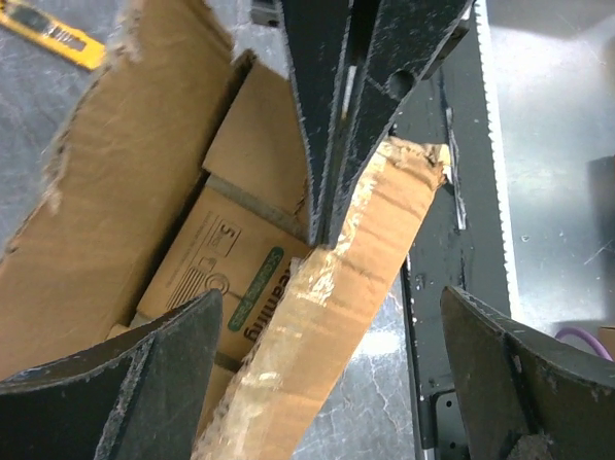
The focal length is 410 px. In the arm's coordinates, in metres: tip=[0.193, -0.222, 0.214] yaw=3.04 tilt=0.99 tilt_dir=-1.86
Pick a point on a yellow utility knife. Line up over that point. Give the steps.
Yellow utility knife: at (65, 40)
Spot straight below the gripper: (312, 296)
Error right in the image ≈ -0.159 m
Error up in the image ≈ 0.194 m
Image right, in the arm's axes = (cos(yaw), sin(yaw)) = (cos(3.04), sin(3.04)) = (-0.995, 0.101)
Image up, in the arm's axes = (-sin(yaw), cos(yaw)) = (-0.101, -0.995)
Move = error right × image right + error up × image up = -0.159 × (-0.995, 0.101) + 0.194 × (-0.101, -0.995) = (0.139, -0.209) m
Target = tip + move = (0.193, -0.222) + (0.139, -0.209) = (0.332, -0.431) m
Distance to move = √(0.139² + (-0.209)²) = 0.251 m
Lined up already (within 0.02 m)? 0.251 ≥ 0.02, so no
